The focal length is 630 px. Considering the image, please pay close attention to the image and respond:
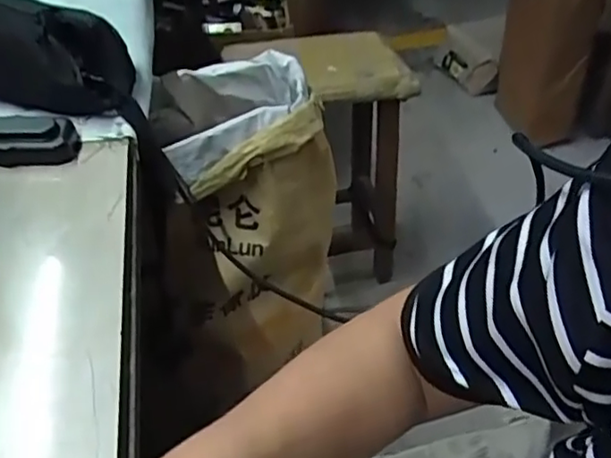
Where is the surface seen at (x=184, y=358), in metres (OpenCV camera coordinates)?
(-0.146, 0.157, 0.763)

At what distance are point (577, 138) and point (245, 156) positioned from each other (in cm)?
176.5

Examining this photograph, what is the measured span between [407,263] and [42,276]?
1.38 m

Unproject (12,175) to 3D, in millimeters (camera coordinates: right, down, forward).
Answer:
(-256, -46, 547)

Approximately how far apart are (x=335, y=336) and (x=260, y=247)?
1.156 feet

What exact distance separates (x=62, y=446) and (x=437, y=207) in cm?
159.7

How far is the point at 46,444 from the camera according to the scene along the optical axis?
366 millimetres

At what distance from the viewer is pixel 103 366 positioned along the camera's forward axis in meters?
0.41

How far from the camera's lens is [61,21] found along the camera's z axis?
600mm

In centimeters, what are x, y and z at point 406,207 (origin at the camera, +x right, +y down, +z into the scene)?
(28.1, -5.8, 175.7)

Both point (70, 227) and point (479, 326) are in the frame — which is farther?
point (70, 227)

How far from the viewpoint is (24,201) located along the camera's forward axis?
0.52m

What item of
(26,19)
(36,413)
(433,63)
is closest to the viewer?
(36,413)

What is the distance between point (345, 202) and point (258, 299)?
86.1 centimetres

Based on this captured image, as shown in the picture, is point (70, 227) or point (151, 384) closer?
point (70, 227)

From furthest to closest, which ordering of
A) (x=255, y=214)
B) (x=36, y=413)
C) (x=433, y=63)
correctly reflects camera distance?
(x=433, y=63) > (x=255, y=214) > (x=36, y=413)

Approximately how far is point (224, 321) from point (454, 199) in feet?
4.21

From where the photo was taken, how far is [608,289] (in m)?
0.27

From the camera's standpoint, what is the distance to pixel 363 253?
4.905 ft

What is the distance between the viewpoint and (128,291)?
469mm

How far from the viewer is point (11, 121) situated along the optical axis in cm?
56.1

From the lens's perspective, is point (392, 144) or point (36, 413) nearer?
point (36, 413)

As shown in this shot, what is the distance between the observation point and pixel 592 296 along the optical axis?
0.27 m
